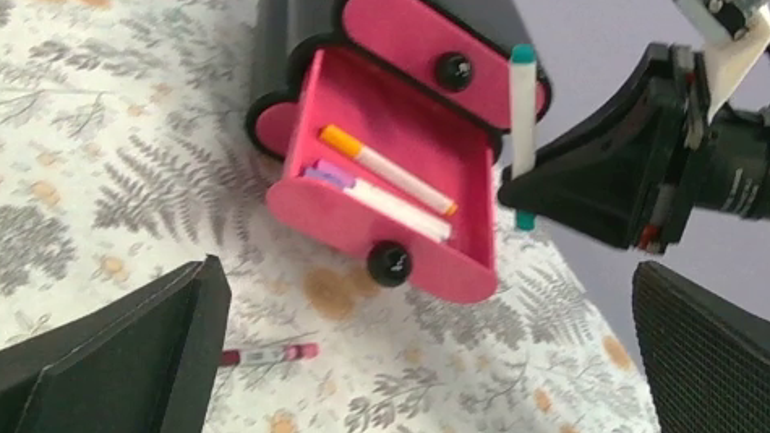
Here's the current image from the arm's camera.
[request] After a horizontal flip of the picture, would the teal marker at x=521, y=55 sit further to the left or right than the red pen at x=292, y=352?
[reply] left
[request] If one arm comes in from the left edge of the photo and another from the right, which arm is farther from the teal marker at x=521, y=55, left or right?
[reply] left
